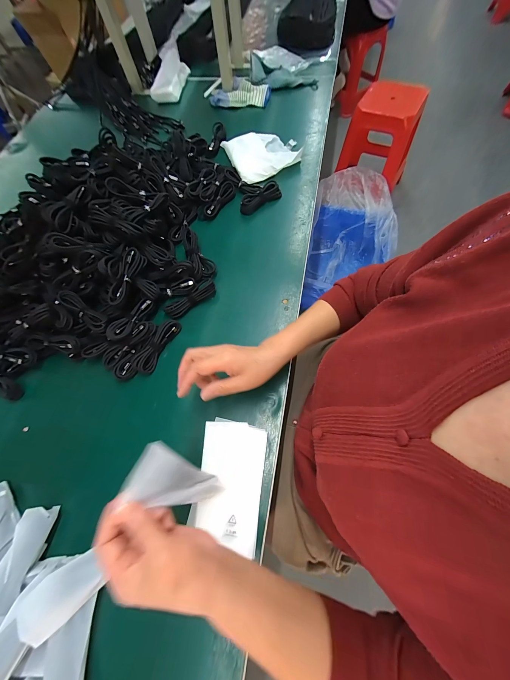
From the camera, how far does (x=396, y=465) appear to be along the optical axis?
0.19m

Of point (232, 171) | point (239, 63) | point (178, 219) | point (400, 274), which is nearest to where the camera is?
point (400, 274)

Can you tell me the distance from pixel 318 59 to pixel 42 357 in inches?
49.09

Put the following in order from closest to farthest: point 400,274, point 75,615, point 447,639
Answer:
1. point 447,639
2. point 400,274
3. point 75,615

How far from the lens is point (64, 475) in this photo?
39.4cm

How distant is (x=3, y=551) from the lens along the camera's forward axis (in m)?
0.33

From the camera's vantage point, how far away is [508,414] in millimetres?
146

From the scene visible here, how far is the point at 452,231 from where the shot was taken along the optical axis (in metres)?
0.22

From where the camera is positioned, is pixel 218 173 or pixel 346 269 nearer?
pixel 218 173

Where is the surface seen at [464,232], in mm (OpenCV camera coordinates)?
(190, -97, 216)

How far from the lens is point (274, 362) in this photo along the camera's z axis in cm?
34.2

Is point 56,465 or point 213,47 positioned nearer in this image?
point 56,465

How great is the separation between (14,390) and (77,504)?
0.24m

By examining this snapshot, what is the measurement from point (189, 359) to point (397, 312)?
256 millimetres

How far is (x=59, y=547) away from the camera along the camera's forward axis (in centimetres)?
34.5

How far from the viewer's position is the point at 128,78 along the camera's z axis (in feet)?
2.64

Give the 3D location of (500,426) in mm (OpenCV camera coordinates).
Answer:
(152, 53, 148)

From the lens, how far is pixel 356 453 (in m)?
0.22

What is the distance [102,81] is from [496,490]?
1274 mm

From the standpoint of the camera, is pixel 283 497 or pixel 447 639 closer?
pixel 447 639

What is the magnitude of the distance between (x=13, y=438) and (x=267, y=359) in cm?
46.9

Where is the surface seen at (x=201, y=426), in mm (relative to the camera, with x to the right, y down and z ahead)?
(-103, 168, 462)

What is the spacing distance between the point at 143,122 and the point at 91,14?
0.59 m
